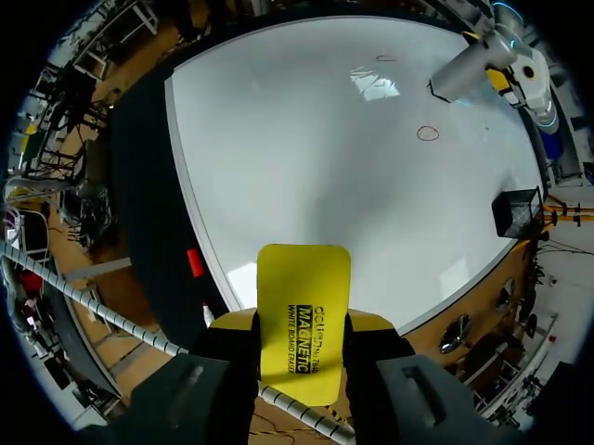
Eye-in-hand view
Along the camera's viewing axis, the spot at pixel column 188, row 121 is 22.9 centimetres out.
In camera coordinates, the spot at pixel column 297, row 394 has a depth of 8.5 centimetres.
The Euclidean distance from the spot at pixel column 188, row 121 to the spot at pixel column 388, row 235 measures 33.0 centimetres.
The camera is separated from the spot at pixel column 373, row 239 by 23.5 centimetres.
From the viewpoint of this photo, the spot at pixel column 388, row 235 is 23.4 centimetres away.
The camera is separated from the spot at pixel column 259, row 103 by 22.8 centimetres.
